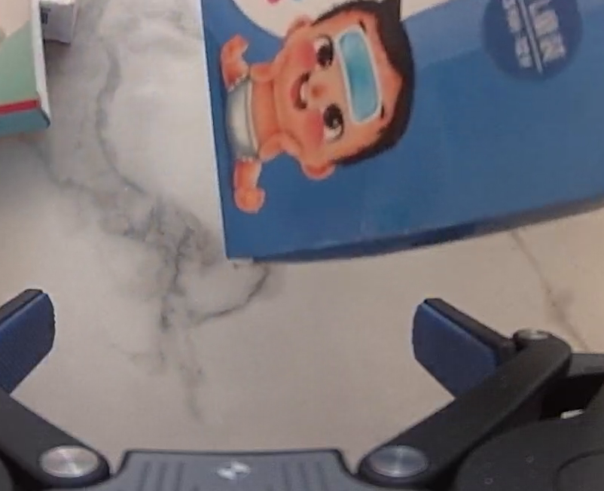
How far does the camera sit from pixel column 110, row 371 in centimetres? Estimated at 19.8 cm.
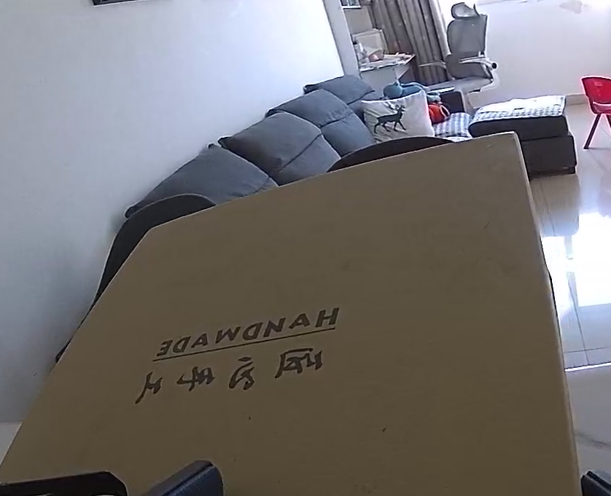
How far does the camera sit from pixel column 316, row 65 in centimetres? Estimated at 326.0 cm.
